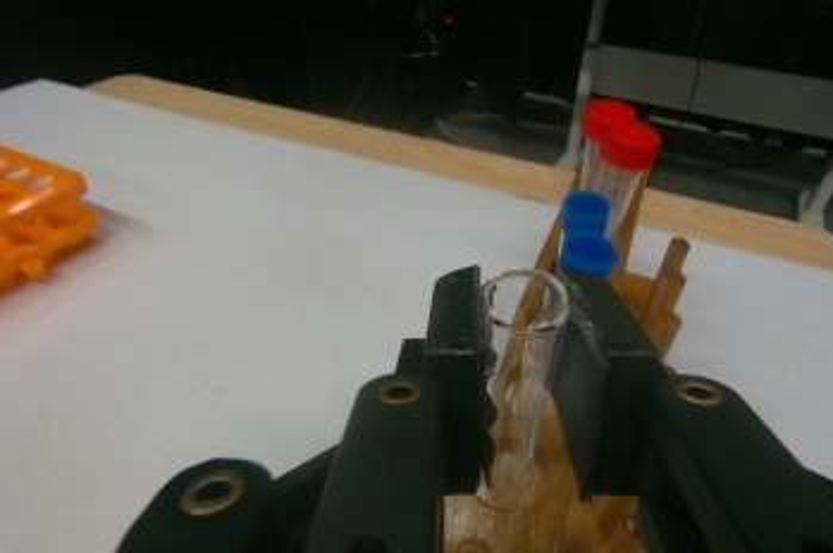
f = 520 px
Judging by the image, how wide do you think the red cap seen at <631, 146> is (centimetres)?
2 centimetres
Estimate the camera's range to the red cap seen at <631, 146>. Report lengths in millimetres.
191 millimetres
